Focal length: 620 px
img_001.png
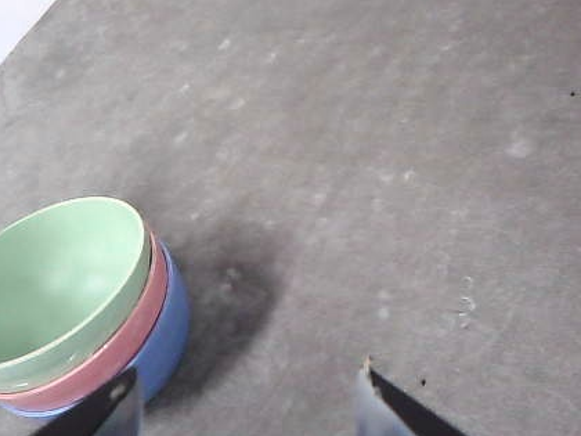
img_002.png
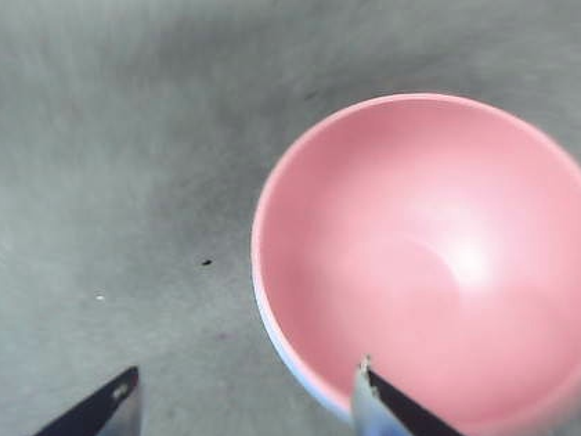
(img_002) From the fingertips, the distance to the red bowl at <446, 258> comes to 22.8 cm.
